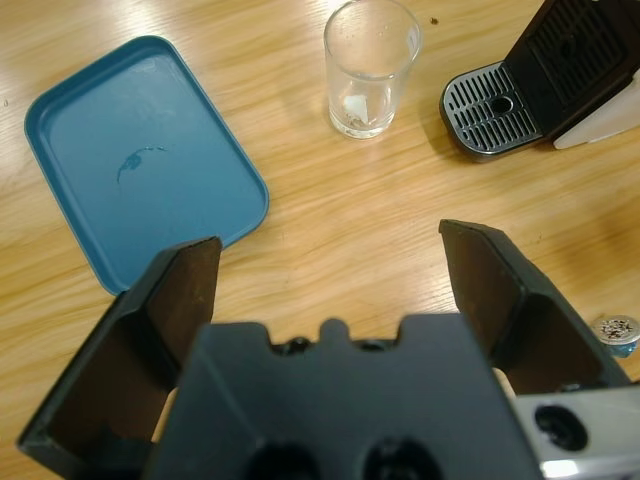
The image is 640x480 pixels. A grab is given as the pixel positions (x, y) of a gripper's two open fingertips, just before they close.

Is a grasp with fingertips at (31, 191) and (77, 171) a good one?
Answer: Yes

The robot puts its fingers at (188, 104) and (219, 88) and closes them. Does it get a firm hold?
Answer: Yes

